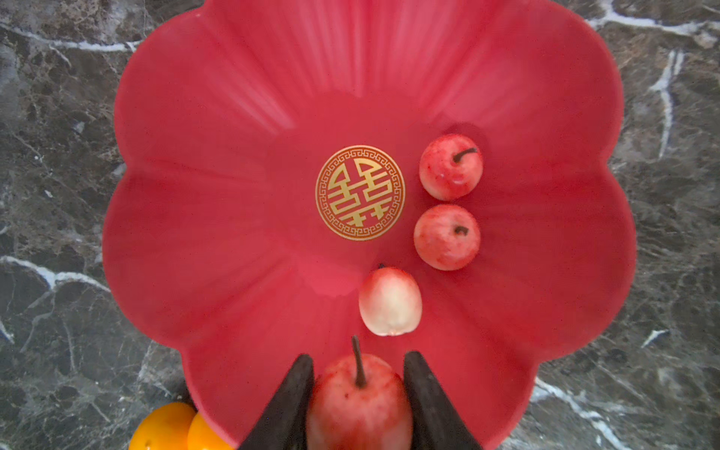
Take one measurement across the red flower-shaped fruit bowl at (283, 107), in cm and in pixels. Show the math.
Actual size ≈ 24.3 cm
Edges: (105, 224), (633, 224)
Size in pixels = 633 − 105 = 528 px
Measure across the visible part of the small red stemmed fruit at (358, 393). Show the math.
Actual size ≈ 3.0 cm
Edges: (312, 393), (405, 393)
Size in pixels = 405 − 312 = 93 px
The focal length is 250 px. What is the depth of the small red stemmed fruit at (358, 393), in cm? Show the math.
Distance = focal length × actual size / size in pixels = 250 × 3.0 / 93 = 8.1 cm
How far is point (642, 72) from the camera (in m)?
0.17
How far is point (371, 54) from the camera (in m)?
0.16
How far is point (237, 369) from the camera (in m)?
0.13
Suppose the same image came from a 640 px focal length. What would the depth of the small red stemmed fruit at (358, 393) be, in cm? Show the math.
Distance = focal length × actual size / size in pixels = 640 × 3.0 / 93 = 20.6 cm
